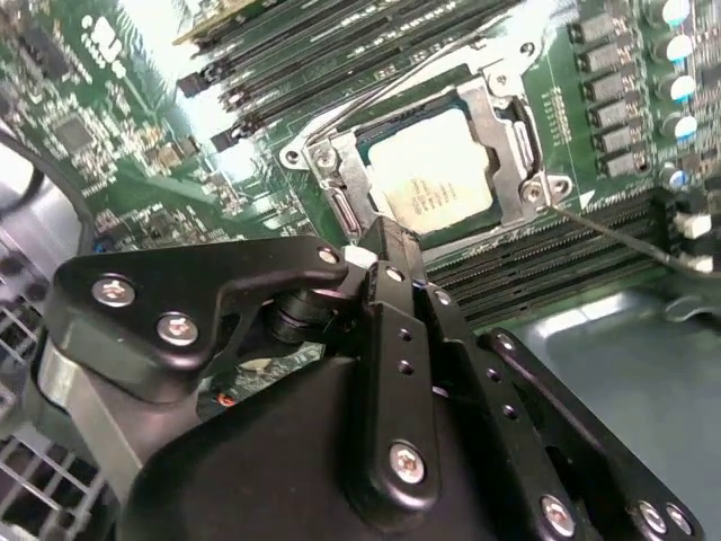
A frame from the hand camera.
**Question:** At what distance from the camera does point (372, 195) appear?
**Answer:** The z-distance from the camera to point (372, 195) is 179mm.

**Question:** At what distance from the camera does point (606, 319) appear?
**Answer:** The z-distance from the camera to point (606, 319) is 207mm.

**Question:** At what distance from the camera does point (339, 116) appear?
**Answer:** The z-distance from the camera to point (339, 116) is 168mm.

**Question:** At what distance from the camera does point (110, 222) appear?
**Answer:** The z-distance from the camera to point (110, 222) is 194mm.

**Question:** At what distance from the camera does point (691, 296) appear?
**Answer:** The z-distance from the camera to point (691, 296) is 191mm.

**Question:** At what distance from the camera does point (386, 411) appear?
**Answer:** The z-distance from the camera to point (386, 411) is 70mm.

